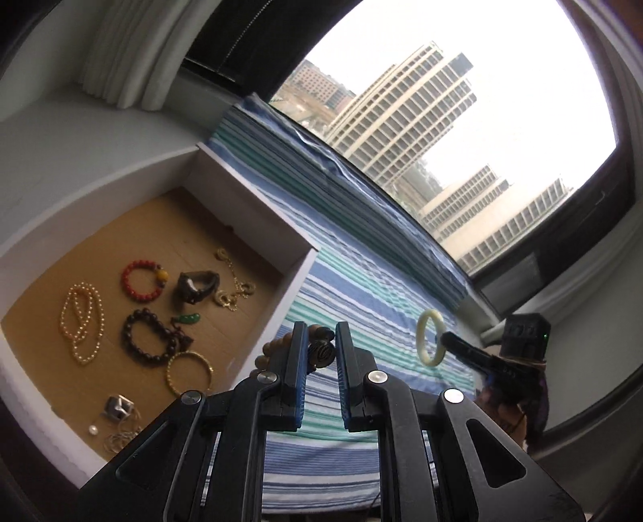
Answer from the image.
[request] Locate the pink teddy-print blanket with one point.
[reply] No pink teddy-print blanket in view, so I can't say.
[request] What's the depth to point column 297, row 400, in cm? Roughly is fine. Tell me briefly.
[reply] 7 centimeters.
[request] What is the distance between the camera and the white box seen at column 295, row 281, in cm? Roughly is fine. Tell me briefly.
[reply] About 36 centimeters.
